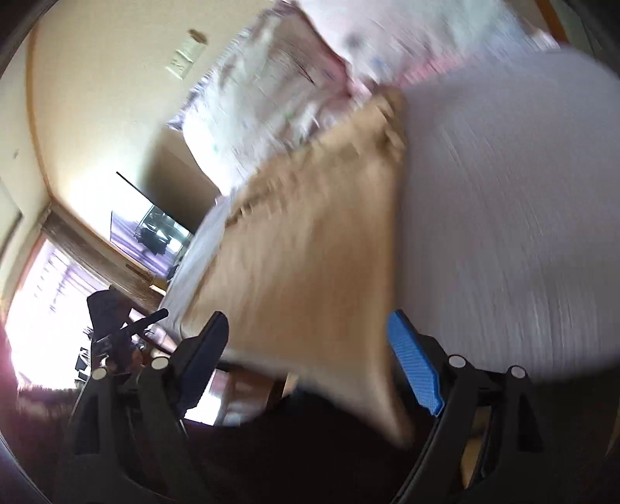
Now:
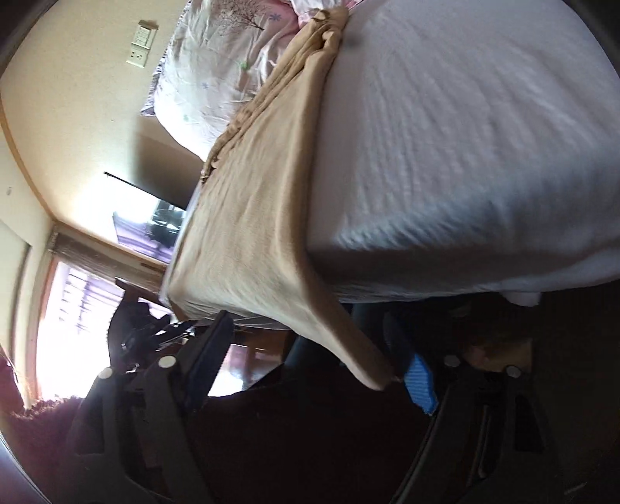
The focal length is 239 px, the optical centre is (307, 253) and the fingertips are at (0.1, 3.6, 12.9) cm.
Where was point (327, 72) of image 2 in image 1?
[400, 191]
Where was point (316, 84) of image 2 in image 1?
[392, 204]
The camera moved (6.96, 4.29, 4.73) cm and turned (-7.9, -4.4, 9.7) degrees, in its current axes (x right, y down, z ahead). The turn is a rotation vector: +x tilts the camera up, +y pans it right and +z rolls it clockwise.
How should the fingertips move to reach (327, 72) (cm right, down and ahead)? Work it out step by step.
In image 1: (400, 191)
Lens distortion: noticeable, but triangulation still works here
Corrected for the turn = (400, 191) rotated by (7.9, 4.4, -9.7) degrees = (411, 134)
Parallax in x = 411 - 327 = 84 px
Pixels from centre = 411 - 307 = 104 px
Depth = (focal length * move right - pixels from centre * move ahead) / parallax = (239 * 6.96 - 104 * 4.73) / 84 = (1663.44 - 491.92) / 84 = 1171.52 / 84 = 13.9 cm
Right of the camera: about 1.4 cm
Down from the camera: about -13.4 cm
From the fingertips = (right, down, depth) - fingertips = (1.4, -13.4, 13.9) - (0.1, 3.6, 12.9) = (1.3, -17.0, 1.0) cm
Between the fingers? no
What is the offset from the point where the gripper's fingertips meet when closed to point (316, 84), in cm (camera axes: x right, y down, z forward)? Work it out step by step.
In image 1: (392, 204)
Lens distortion: noticeable, but triangulation still works here
Corrected for the turn = (392, 204) rotated by (7.9, 4.4, -9.7) degrees = (404, 150)
Parallax in x = 404 - 316 = 88 px
Pixels from centre = 404 - 307 = 97 px
Depth = (focal length * move right - pixels from centre * move ahead) / parallax = (239 * 6.96 - 97 * 4.73) / 88 = (1663.44 - 458.81) / 88 = 1204.63 / 88 = 13.7 cm
Right of the camera: about 0.6 cm
Down from the camera: about -11.8 cm
From the fingertips = (right, down, depth) - fingertips = (0.6, -11.8, 13.7) - (0.1, 3.6, 12.9) = (0.5, -15.4, 0.8) cm
Between the fingers? no
